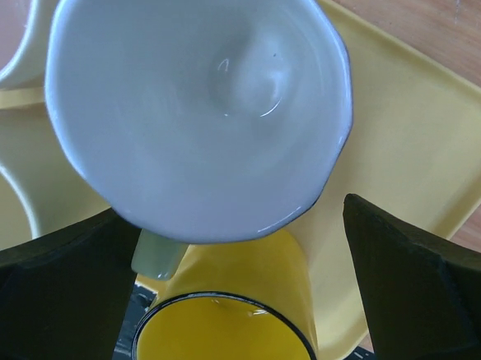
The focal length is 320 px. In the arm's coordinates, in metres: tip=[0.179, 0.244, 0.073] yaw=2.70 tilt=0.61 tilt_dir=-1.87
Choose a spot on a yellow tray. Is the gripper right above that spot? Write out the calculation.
Yellow tray: pixel (431, 146)
Where the gripper would land: (260, 167)
Error right in the picture ~ 0.103 m
Error up in the picture ~ 0.017 m
Picture right, in the arm's axes = (cos(yaw), sin(yaw)) = (cos(2.70), sin(2.70)) = (-0.904, 0.427)
Picture up, in the arm's axes = (-sin(yaw), cos(yaw)) = (-0.427, -0.904)
Move = error right * picture right + error up * picture up = 0.103 * (-0.904, 0.427) + 0.017 * (-0.427, -0.904) = (-0.100, 0.029) m
Target = tip + move = (0.179, 0.244) + (-0.100, 0.029) = (0.079, 0.273) m
Length of the move = sqrt((-0.100)**2 + 0.029**2) = 0.104 m
Lined up (within 0.02 m)? 0.104 >= 0.02, so no
